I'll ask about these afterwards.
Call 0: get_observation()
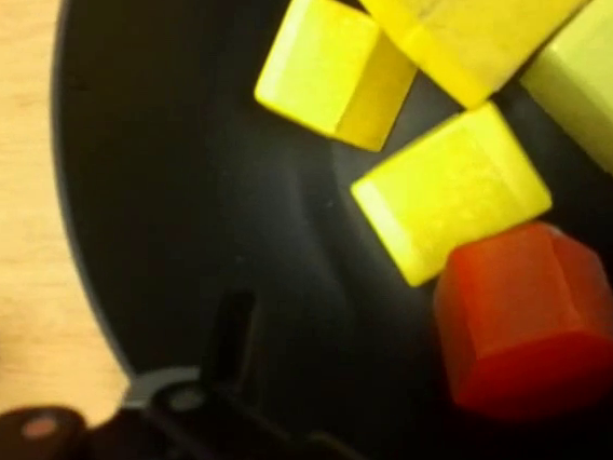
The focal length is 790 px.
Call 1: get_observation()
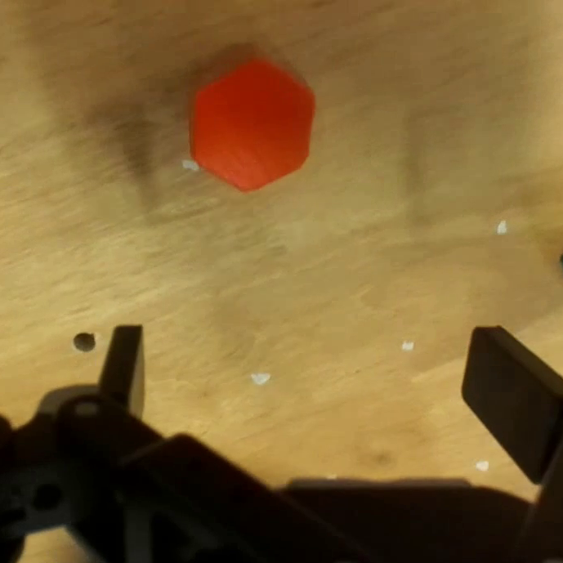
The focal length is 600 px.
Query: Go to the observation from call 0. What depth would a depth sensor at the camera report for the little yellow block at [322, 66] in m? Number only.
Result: 0.173
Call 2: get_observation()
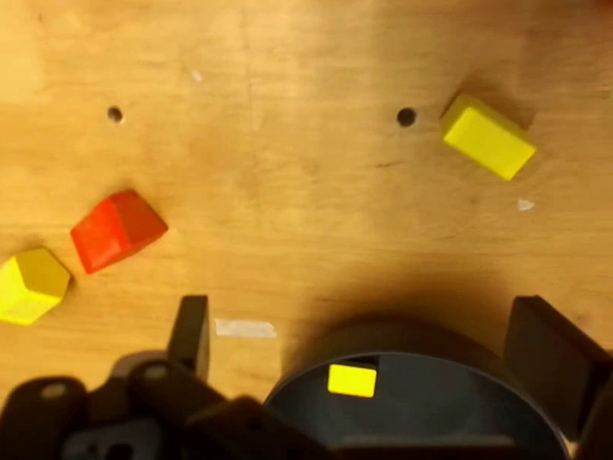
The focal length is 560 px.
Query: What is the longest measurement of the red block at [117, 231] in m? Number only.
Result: 0.051
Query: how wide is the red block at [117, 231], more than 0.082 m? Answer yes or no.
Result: no
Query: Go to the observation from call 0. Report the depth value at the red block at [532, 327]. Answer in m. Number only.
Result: 0.150
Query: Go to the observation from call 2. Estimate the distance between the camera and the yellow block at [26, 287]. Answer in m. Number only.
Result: 0.345
